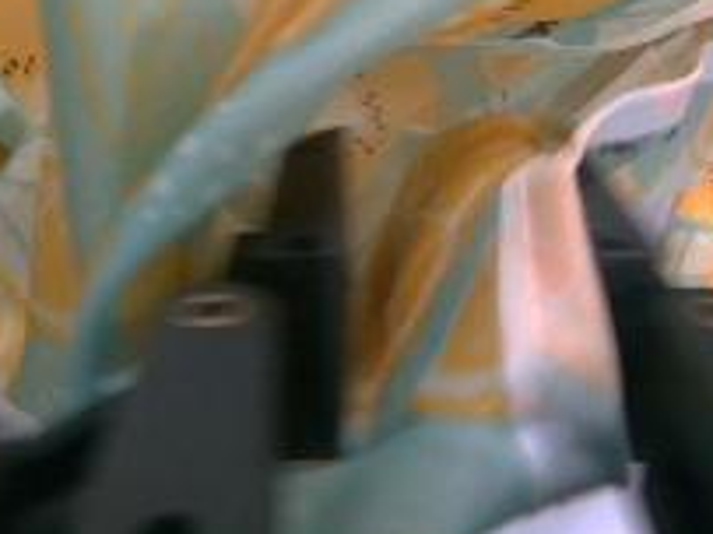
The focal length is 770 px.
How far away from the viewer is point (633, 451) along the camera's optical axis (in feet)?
0.26

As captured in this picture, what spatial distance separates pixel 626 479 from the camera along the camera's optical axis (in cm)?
8.0

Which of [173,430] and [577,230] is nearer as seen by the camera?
[173,430]

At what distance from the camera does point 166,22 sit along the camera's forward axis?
0.09 m

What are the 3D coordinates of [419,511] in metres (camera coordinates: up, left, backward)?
(-0.025, -0.007, -0.081)

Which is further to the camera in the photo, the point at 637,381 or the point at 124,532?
the point at 637,381

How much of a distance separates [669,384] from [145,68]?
6.6 centimetres

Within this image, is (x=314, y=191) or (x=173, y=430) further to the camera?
(x=314, y=191)

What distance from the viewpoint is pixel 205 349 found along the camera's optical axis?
0.07 meters

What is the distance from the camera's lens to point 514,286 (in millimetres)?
81

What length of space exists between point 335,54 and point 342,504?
0.167ft

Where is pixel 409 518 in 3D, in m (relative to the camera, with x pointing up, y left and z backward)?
(-0.026, -0.006, -0.081)

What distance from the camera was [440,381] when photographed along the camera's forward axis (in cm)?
8.3

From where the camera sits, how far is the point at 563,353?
0.08 meters

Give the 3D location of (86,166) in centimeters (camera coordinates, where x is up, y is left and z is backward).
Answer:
(1.2, 3.3, -9.3)

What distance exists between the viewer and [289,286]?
0.08 metres

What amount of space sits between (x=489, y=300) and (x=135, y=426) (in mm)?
39

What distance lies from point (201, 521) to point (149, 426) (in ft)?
0.04

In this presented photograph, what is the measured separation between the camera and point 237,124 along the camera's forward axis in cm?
8.8
